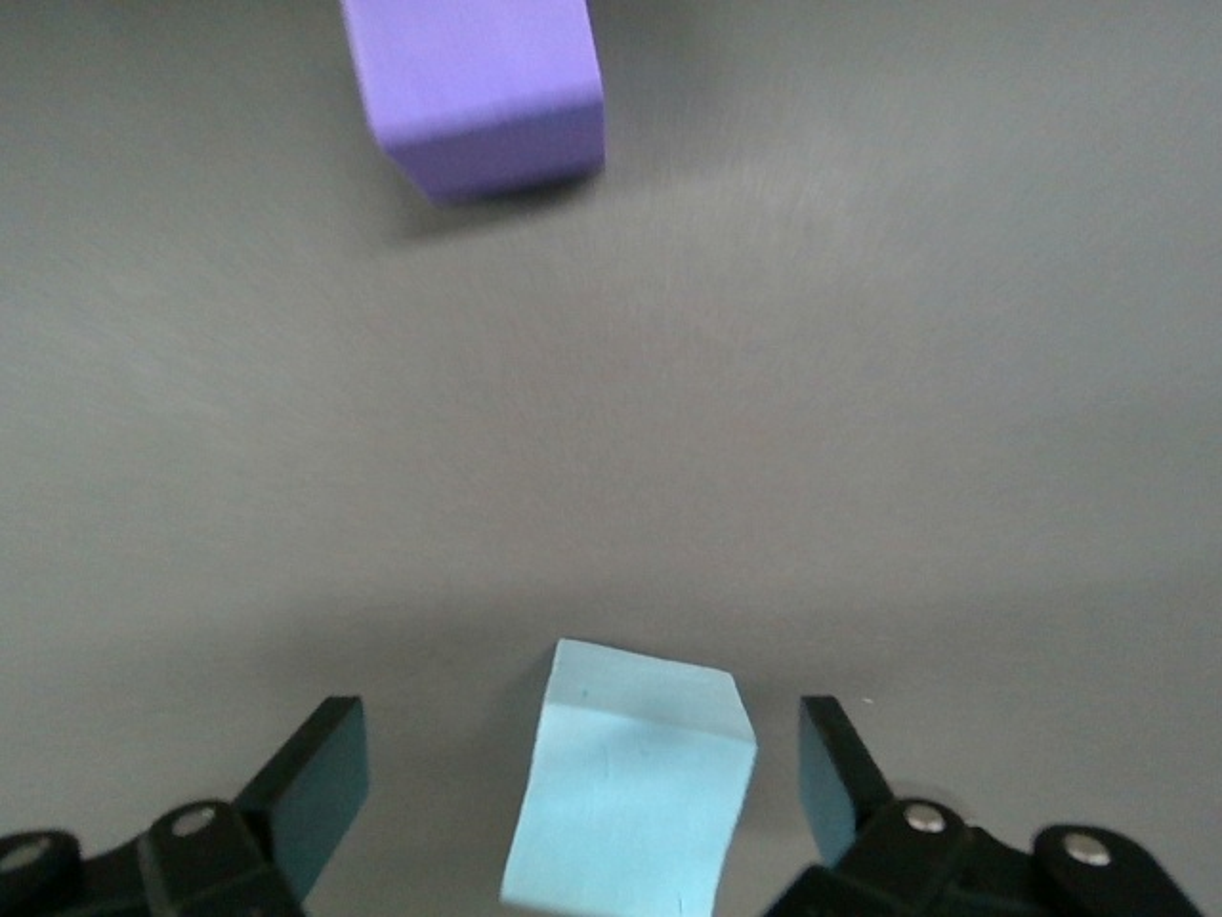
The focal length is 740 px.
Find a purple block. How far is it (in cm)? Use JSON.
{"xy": [482, 90], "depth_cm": 19.3}
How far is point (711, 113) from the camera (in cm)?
25.0
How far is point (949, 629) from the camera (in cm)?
26.5
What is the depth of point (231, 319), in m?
0.253
